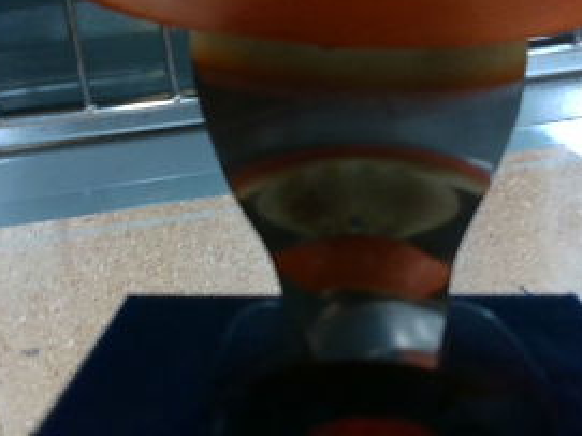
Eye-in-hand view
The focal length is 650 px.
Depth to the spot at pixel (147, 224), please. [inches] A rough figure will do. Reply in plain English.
The spot at pixel (147, 224) is at a depth of 11 inches.
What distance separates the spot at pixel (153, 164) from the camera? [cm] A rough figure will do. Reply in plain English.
Seen from the camera, the spot at pixel (153, 164) lies at a depth of 20 centimetres.
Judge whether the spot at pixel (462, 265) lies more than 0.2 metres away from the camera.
yep
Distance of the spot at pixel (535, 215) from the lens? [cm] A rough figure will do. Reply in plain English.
The spot at pixel (535, 215) has a depth from the camera of 30 centimetres.
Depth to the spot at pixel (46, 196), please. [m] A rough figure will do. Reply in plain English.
The z-distance from the camera to the spot at pixel (46, 196) is 0.20 metres.
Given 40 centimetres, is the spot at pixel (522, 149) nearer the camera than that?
yep
